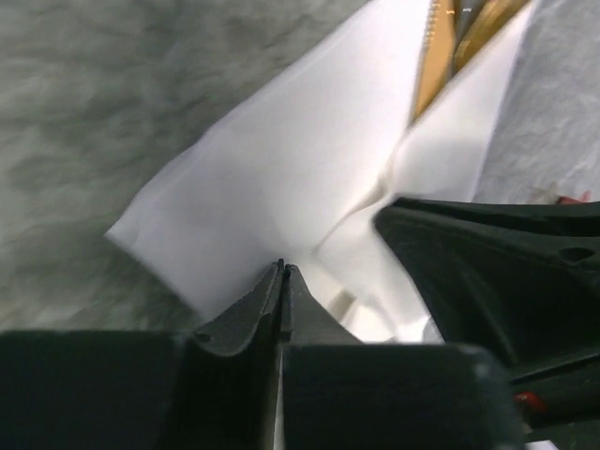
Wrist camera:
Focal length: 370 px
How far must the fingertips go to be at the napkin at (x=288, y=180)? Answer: 3.7 centimeters.
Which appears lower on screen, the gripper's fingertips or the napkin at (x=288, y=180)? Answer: The gripper's fingertips.
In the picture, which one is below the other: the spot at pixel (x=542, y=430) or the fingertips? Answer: The spot at pixel (x=542, y=430).
